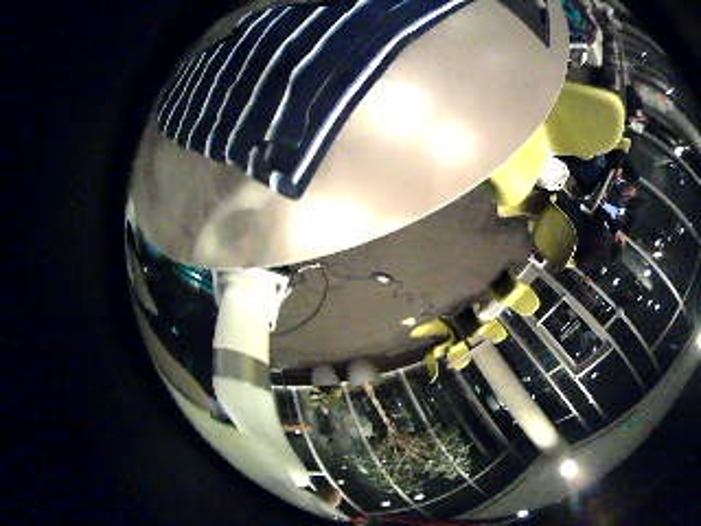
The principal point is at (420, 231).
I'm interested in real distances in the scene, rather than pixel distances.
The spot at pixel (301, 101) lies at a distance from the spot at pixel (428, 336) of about 307.0 cm.
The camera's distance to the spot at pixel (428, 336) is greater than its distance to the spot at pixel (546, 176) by 145.6 cm.
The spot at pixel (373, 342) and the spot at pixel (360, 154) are 253.8 cm apart.
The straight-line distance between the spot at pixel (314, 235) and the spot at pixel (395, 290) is 147.4 cm.
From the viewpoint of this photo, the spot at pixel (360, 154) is 12.5 cm away.
